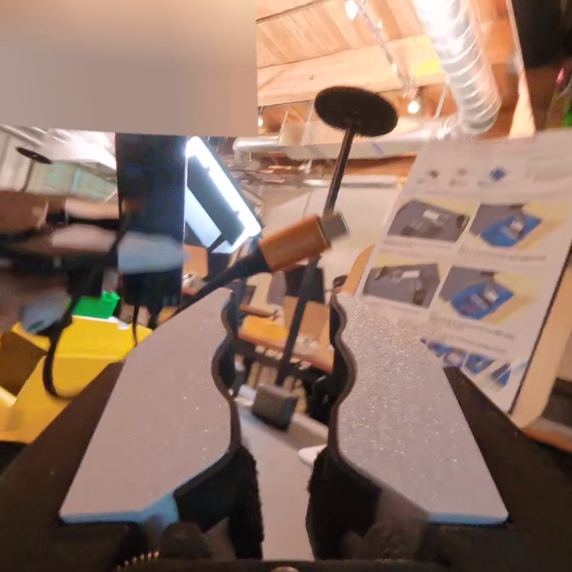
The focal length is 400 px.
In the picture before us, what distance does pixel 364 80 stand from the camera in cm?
372.8

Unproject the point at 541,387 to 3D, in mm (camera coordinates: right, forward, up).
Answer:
(307, 473, -126)

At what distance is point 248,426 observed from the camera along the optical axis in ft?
2.205

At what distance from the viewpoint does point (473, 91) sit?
2.777 meters

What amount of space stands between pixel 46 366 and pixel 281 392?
0.462 metres

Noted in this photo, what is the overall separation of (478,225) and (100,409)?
64.5cm

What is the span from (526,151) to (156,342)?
0.708 m

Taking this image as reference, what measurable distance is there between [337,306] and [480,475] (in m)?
0.060

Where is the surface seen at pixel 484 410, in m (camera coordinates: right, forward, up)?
(0.041, 0.081, -0.027)

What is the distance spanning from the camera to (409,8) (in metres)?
3.317

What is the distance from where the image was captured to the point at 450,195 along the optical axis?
677mm

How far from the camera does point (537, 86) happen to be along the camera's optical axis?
7.683 ft

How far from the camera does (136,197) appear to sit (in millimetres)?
280

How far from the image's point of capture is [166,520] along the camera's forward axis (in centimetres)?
6.1

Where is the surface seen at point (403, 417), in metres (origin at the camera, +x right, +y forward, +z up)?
(0.023, 0.078, -0.027)

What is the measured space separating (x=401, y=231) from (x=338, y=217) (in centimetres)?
44.4

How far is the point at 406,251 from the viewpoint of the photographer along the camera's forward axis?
0.668m
